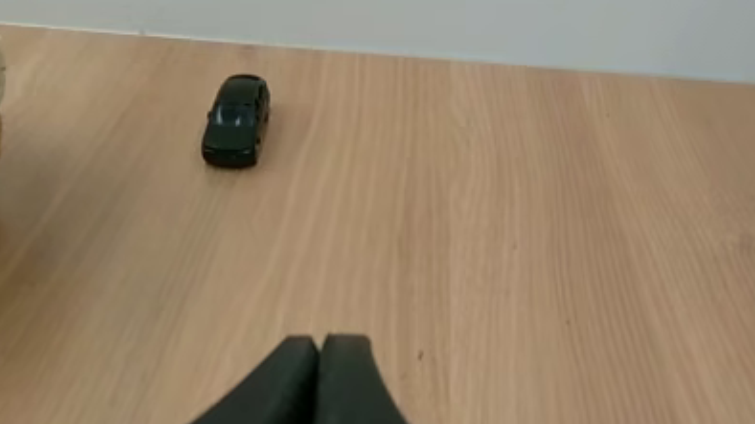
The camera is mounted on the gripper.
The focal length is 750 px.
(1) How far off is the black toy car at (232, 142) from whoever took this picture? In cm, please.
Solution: 36.8 cm
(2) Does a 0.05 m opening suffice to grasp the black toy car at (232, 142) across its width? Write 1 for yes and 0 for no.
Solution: 1
